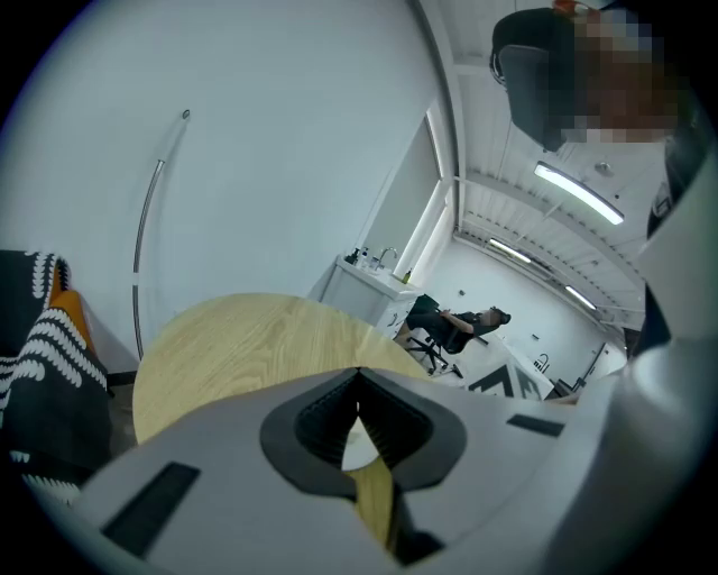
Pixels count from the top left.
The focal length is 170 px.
Along the viewing axis, the spot at (385, 202) lies beyond the spot at (223, 251) by 80.1 centimetres.
Judging by eye, the spot at (454, 344) is 155.8 centimetres from the camera.
The range from the camera to the spot at (254, 257) is 67.3 centimetres.
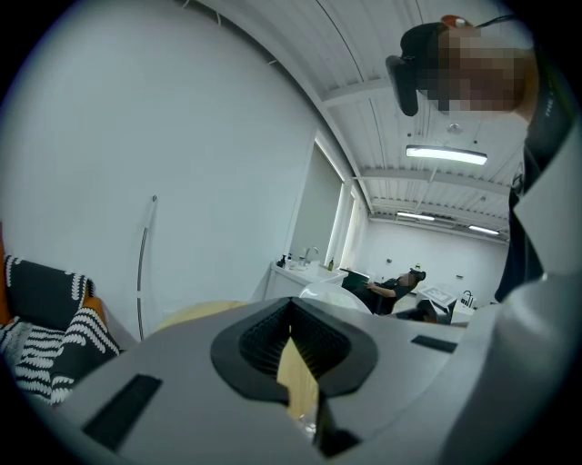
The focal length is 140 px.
Along the viewing axis, the spot at (345, 174) lies beyond the spot at (275, 295) by 113.2 centimetres.
Judging by eye, the spot at (286, 277) is 109.6 centimetres from the camera.
The range from the camera to the spot at (353, 173) is 253.6 centimetres.
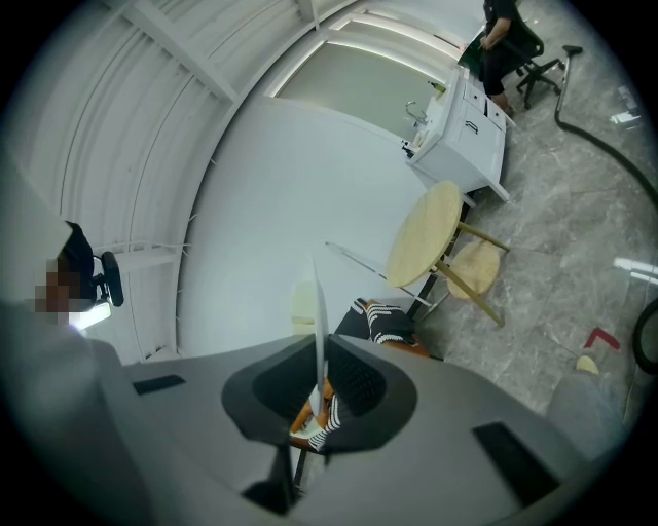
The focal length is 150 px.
Along the viewing axis, the spot at (236, 334) lies beyond the spot at (361, 191) by 38.6 centimetres.
Judging by eye, the spot at (227, 235) is 139.2 centimetres from the camera.
The range from the camera to the spot at (391, 235) is 124.5 centimetres.
